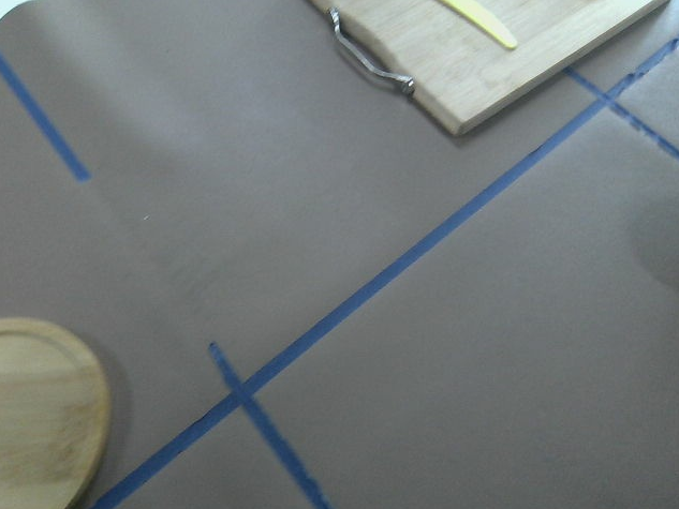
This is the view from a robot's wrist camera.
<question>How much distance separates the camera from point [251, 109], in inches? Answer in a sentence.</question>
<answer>The camera is separated from point [251, 109] by 16.7 in.</answer>
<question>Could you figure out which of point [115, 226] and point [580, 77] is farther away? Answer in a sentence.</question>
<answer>Comparing point [115, 226] with point [580, 77], the object at greater depth is point [580, 77].</answer>
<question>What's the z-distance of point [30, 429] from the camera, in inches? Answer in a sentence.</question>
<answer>The camera's distance to point [30, 429] comes out to 11.5 in.</answer>
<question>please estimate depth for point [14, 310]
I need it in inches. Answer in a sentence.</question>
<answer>Looking through the camera, point [14, 310] is about 13.0 in away.</answer>
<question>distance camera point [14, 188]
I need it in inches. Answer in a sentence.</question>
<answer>The range from the camera to point [14, 188] is 14.7 in.</answer>
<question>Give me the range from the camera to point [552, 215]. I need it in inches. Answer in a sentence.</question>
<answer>Looking through the camera, point [552, 215] is about 15.5 in away.</answer>
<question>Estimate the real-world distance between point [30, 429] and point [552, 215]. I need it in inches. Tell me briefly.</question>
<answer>Straight-line distance, point [30, 429] to point [552, 215]: 15.3 in.</answer>
